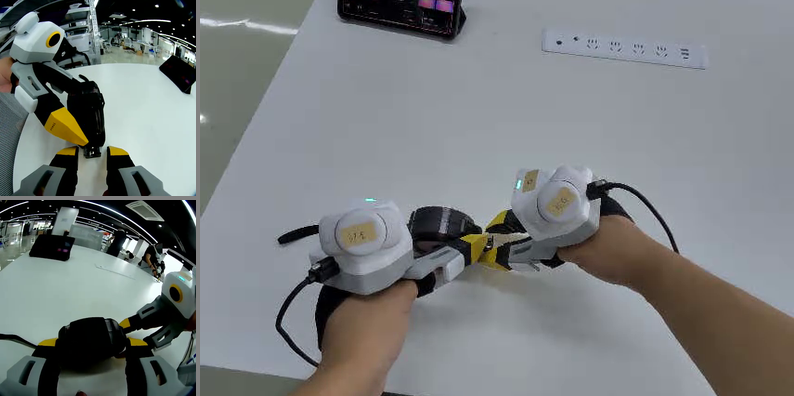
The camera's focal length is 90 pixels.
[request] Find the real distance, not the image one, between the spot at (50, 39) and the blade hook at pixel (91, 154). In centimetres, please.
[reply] about 17.2 centimeters
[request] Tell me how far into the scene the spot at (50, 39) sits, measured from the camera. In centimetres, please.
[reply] about 7.6 centimeters
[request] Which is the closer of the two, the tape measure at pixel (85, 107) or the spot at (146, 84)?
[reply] the tape measure at pixel (85, 107)
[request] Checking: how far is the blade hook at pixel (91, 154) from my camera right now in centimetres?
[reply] about 11.2 centimeters
